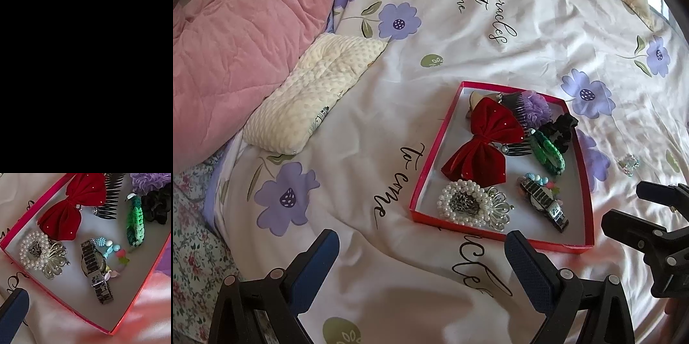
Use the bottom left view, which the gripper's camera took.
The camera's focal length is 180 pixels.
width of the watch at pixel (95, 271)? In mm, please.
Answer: 25 millimeters
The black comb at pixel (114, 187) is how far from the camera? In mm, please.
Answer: 248 millimeters
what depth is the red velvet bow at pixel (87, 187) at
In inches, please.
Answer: 10 inches
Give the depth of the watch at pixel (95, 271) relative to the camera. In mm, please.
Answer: 198 millimeters
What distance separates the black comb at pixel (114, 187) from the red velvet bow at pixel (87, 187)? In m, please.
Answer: 0.04 meters
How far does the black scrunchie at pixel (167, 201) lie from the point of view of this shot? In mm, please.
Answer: 210 millimeters
